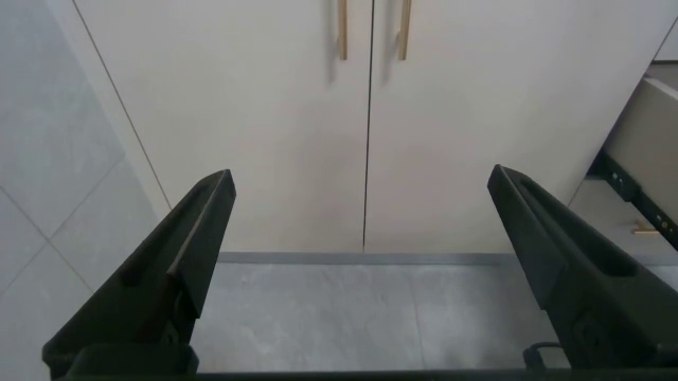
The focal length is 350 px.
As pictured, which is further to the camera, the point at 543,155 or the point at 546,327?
the point at 546,327

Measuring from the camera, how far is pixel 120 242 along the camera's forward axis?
0.588 metres

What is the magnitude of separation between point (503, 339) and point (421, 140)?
1.619ft

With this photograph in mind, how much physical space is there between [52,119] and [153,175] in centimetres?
19.1

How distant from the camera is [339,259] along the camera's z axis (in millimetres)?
890

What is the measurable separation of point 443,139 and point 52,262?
60.2 cm

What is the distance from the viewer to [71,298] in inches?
18.92

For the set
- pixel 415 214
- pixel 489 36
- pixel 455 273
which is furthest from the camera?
pixel 455 273

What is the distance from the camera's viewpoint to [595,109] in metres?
0.534

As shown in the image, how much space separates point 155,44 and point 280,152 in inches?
9.47

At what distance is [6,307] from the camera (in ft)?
1.279

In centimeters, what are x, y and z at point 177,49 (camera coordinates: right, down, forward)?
(-22.4, -20.0, 47.5)

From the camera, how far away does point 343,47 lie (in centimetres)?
46.3

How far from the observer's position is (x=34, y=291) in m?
0.424

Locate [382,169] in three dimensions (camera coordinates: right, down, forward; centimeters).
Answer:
(8.2, -4.1, 62.3)

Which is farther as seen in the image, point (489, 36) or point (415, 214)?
point (415, 214)

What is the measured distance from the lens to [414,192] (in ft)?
2.163
